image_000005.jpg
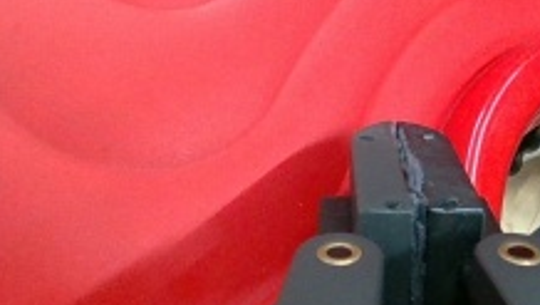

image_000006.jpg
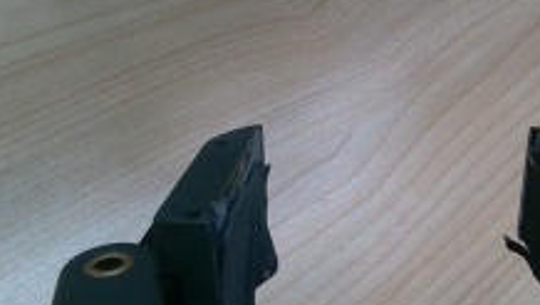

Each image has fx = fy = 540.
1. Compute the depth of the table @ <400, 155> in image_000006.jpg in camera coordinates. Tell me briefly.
I'd say 0.188 metres.
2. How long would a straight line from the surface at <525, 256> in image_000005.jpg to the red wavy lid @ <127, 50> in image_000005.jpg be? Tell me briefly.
They're about 0.072 metres apart.
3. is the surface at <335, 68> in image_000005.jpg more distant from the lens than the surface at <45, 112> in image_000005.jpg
Yep
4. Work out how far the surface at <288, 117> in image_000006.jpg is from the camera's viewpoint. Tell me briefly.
Close to 0.187 metres.
